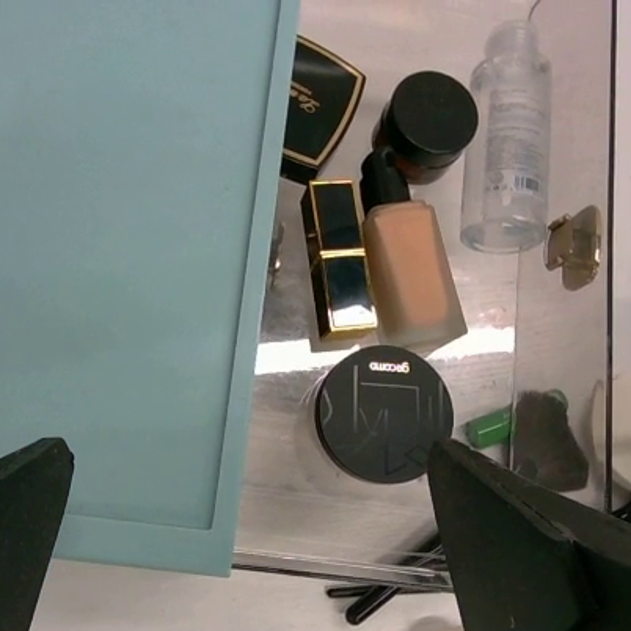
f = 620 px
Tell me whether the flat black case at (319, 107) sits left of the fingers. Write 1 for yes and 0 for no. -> 0
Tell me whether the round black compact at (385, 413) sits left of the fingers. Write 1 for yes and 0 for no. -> 0
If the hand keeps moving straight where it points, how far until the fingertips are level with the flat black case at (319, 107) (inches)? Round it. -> 9 in.
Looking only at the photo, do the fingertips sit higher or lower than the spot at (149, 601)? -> Higher.
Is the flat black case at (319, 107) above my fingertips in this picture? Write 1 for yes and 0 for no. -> 1.
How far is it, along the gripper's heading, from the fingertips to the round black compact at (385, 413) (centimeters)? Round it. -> 8 cm.
